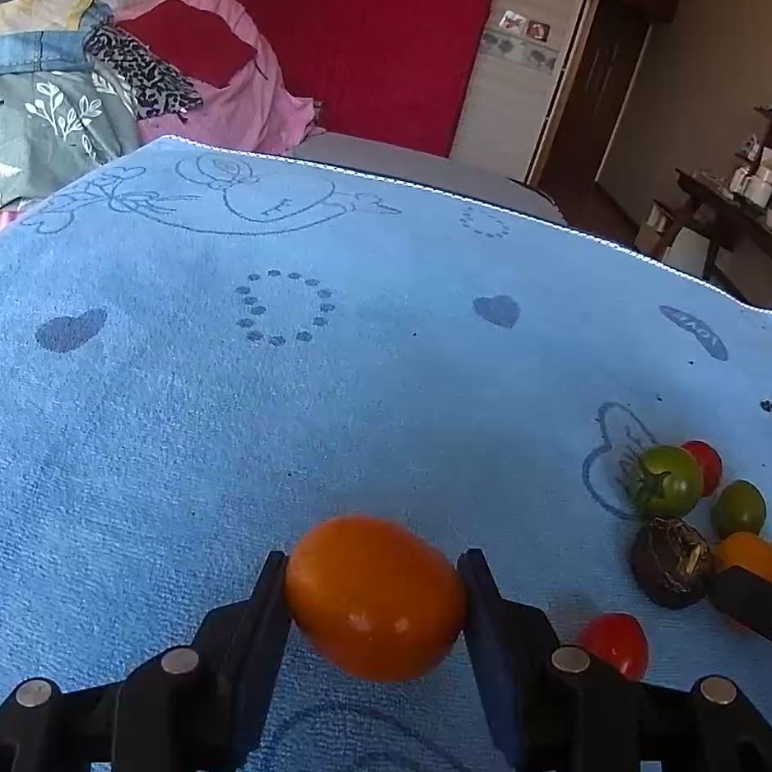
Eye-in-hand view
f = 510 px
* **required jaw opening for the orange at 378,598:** 39 millimetres
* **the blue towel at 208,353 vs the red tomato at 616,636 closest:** the red tomato
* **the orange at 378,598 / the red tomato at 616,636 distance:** 89 millimetres
